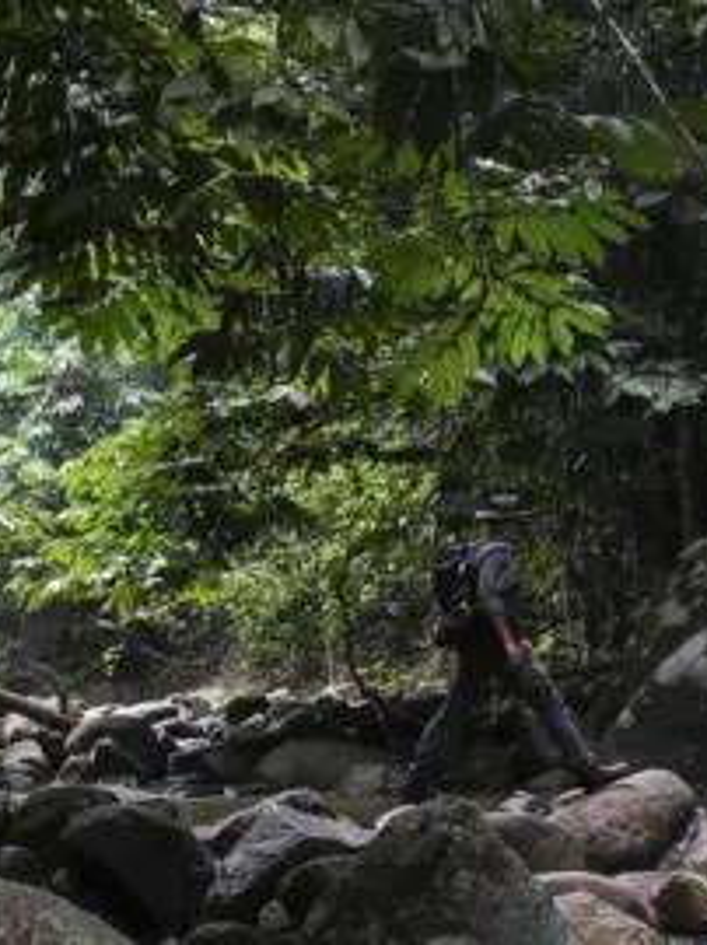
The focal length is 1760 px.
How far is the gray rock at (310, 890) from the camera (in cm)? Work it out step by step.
Edge pixels: (354, 852), (294, 923)
Physical span: about 31.6 cm
Span in pixels = sqrt((354 - 294)^2 + (923 - 852)^2) = 93 px
Depth = focal length * physical span / span in pixels = 1760 * 31.6 / 93 = 598.0 cm
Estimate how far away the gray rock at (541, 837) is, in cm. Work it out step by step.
Edge pixels: (486, 817), (585, 864)
Physical span: about 42.8 cm
Span in pixels = sqrt((585 - 486)^2 + (864 - 817)^2) = 110 px
Depth = focal length * physical span / span in pixels = 1760 * 42.8 / 110 = 684.8 cm
